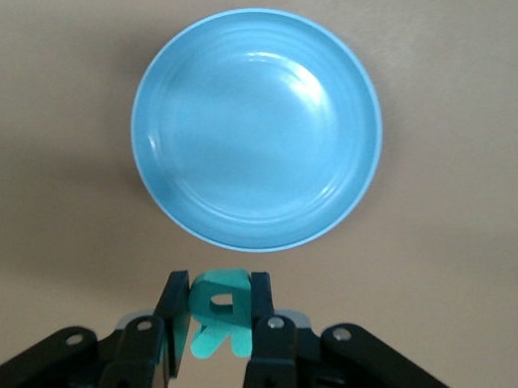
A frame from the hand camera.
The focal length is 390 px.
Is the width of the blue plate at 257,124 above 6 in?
Yes.
